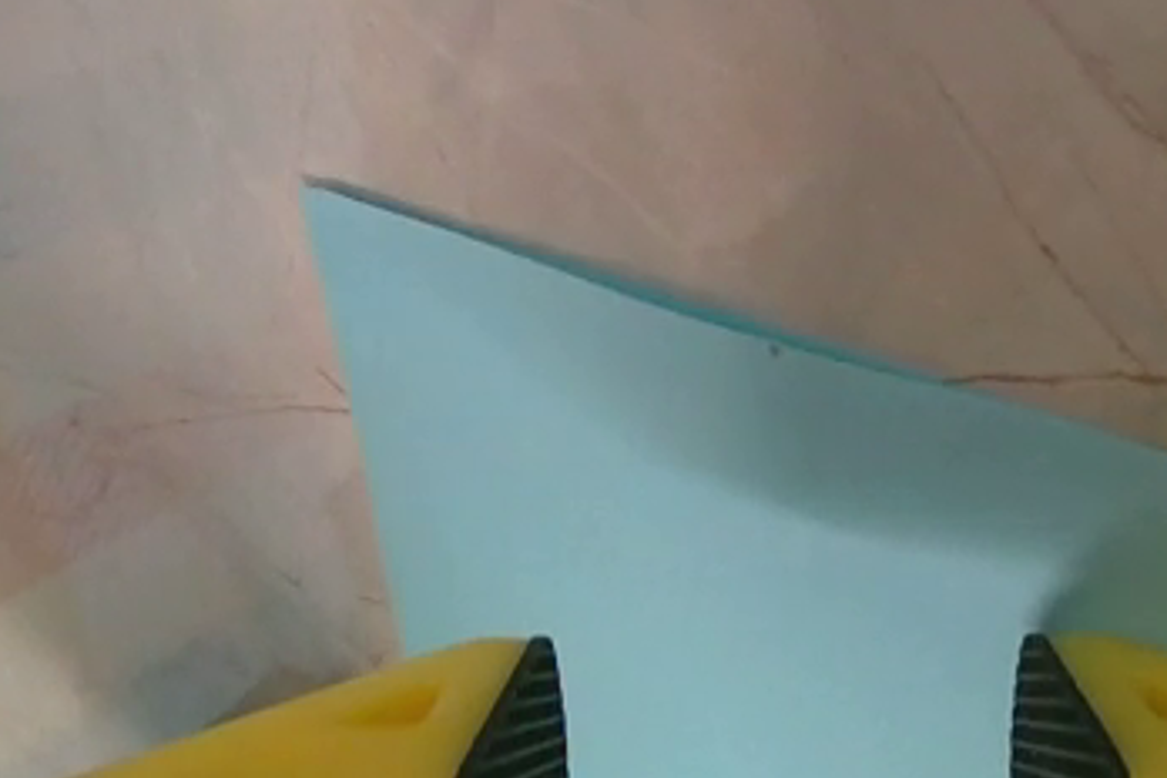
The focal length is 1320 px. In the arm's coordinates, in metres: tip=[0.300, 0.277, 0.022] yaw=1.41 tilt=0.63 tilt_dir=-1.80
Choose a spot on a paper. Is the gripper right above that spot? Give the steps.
Paper: at (783, 538)
Where the gripper would land: (871, 614)
Error right in the picture ≈ -0.009 m
Error up in the picture ≈ 0.004 m
Picture right, in the arm's axes = (cos(yaw), sin(yaw)) = (cos(1.41), sin(1.41)) = (0.160, 0.987)
Picture up, in the arm's axes = (-sin(yaw), cos(yaw)) = (-0.987, 0.160)
Move = error right · picture right + error up · picture up = -0.009 · (0.160, 0.987) + 0.004 · (-0.987, 0.160) = (-0.005, -0.008) m
Goal = tip + move = (0.300, 0.277) + (-0.005, -0.008) = (0.295, 0.269) m
Length of the move = √((-0.005)² + (-0.008)²) = 0.009 m
Lined up (within 0.02 m)? 0.009 < 0.02, so yes
